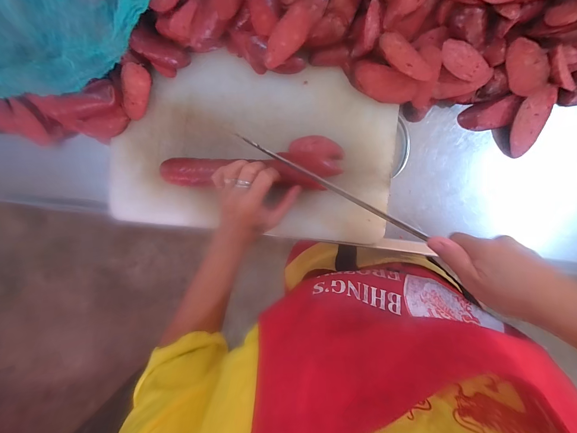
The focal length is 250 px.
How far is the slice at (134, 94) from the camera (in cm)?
38.0
